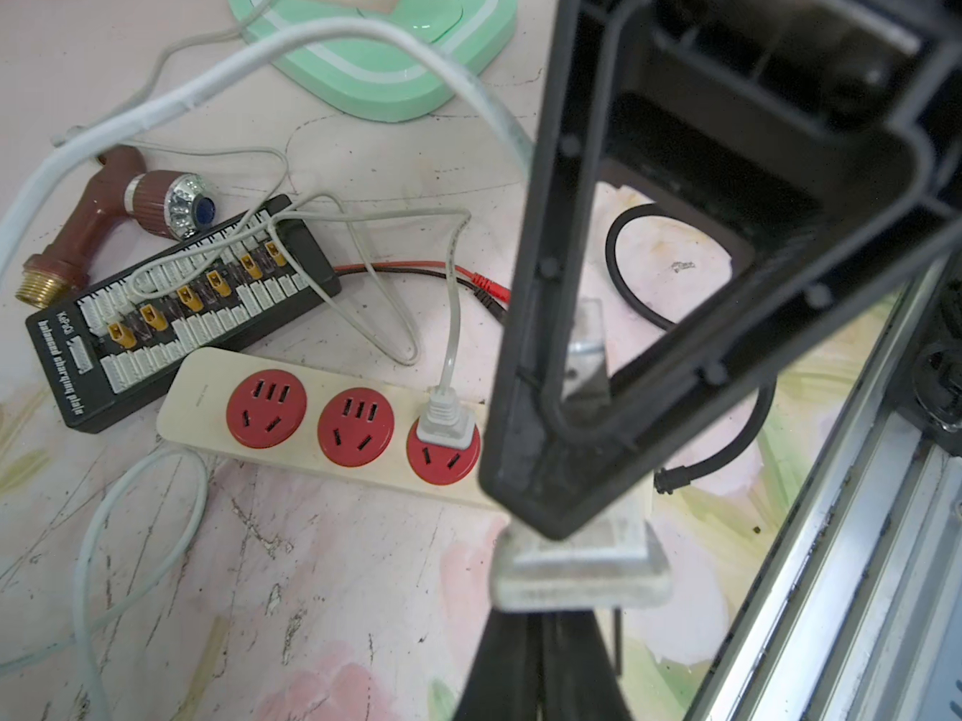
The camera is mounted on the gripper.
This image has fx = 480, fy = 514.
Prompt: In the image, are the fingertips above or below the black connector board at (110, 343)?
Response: Below

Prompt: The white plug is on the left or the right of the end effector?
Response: left

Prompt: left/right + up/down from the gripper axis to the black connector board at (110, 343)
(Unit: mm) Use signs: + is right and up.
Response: -230, -48

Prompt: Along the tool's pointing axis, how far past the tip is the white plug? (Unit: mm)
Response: 124

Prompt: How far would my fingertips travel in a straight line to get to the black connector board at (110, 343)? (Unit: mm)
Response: 285

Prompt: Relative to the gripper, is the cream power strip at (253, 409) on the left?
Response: Yes

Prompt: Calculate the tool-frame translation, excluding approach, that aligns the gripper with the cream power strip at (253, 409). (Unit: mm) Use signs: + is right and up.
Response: -142, -66

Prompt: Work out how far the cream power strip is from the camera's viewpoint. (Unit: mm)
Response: 241

